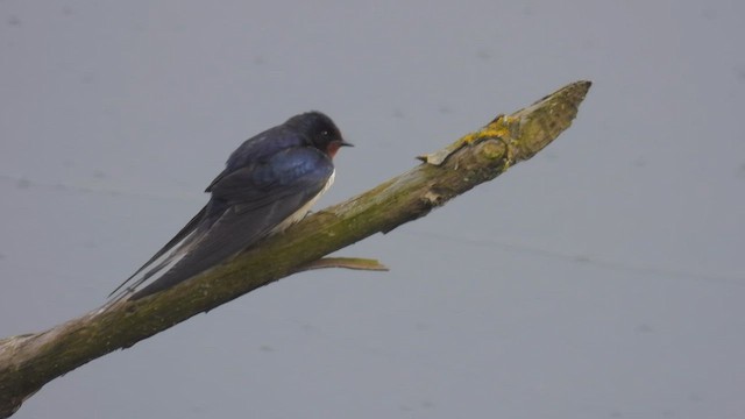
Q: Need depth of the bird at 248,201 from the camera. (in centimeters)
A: about 93.4 centimeters
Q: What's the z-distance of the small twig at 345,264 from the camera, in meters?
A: about 0.944 meters
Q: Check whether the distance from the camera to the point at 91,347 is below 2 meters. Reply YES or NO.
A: YES
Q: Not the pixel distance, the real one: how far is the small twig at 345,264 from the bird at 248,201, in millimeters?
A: about 63 millimeters
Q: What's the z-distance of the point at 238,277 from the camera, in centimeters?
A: about 92.2 centimeters
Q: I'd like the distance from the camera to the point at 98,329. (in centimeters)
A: about 92.6 centimeters
